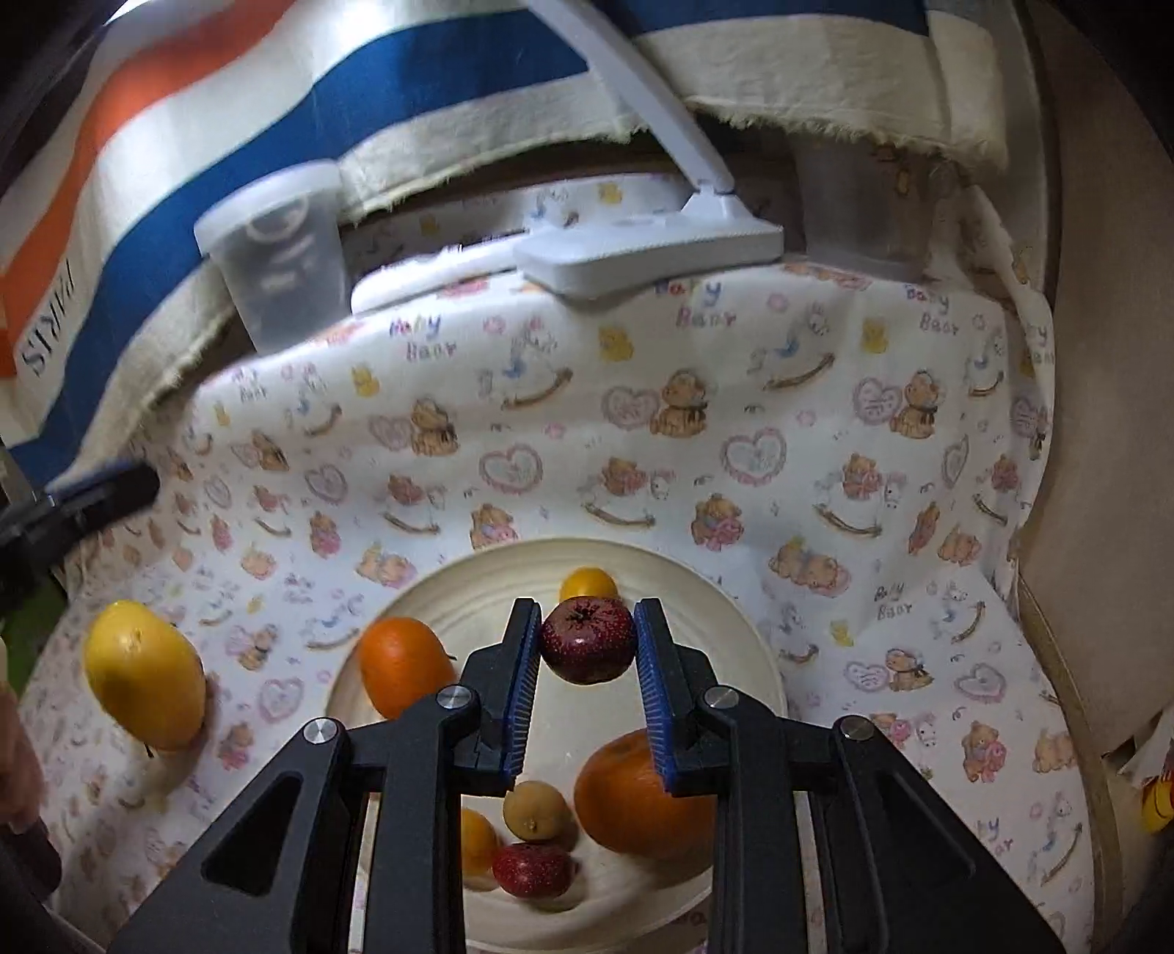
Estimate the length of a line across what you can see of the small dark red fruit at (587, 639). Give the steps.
Real size ≈ 2.4 cm
Edge pixels: (587, 596), (587, 685)
Apparent size = 685 - 596 = 89 px
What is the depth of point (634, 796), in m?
0.113
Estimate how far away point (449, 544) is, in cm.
27.2
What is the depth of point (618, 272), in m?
0.172
